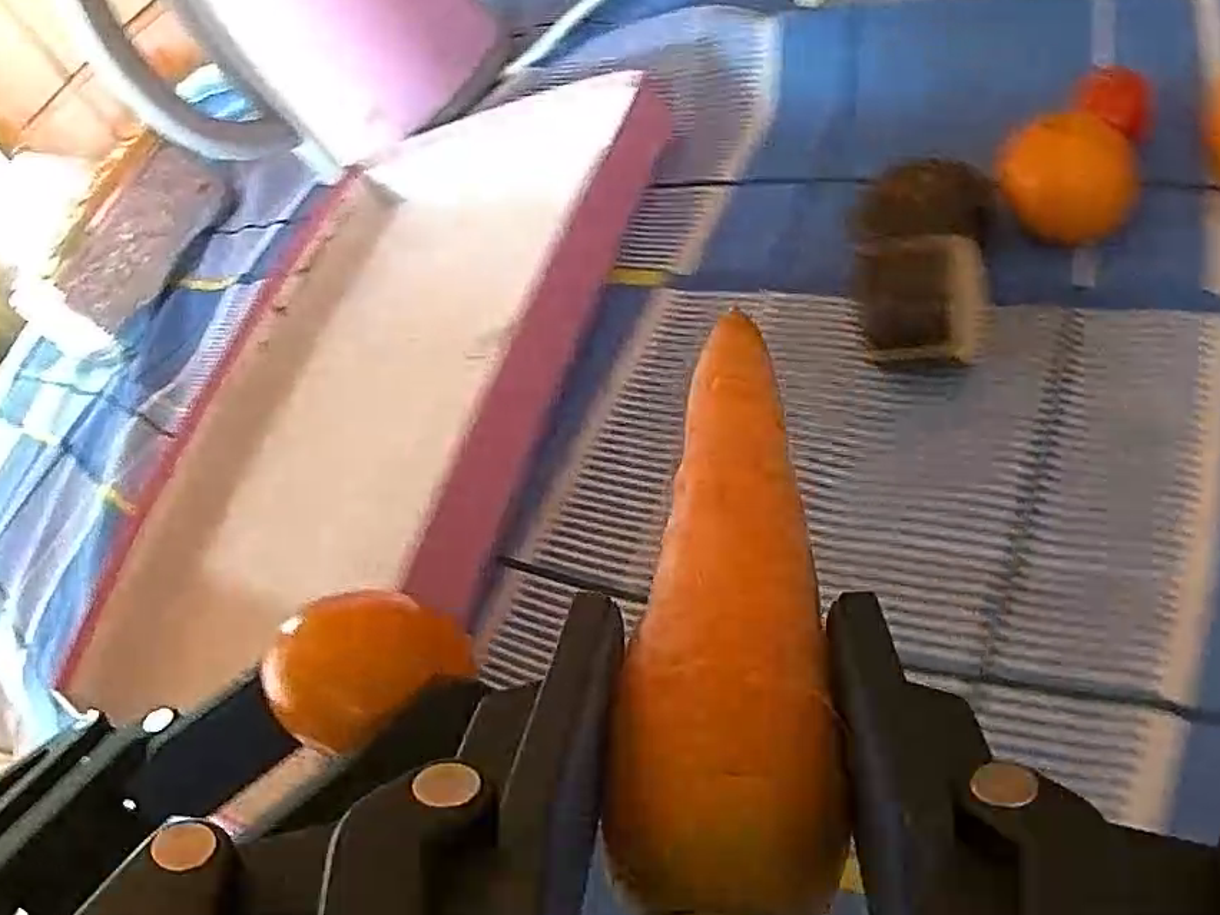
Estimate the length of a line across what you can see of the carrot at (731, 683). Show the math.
Physical size ≈ 2.5 cm
Opposite edges: (619, 683), (829, 683)
Apparent size = 829 - 619 = 210 px
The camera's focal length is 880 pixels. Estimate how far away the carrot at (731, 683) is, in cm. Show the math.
Depth = focal length · physical size / apparent size = 880 · 2.5 / 210 = 10.5 cm
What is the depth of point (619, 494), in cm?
24.3
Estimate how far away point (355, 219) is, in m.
0.416
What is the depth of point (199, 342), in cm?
47.1
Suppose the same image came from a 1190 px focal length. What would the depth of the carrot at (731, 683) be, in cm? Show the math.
Depth = focal length · physical size / apparent size = 1190 · 2.5 / 210 = 14.2 cm
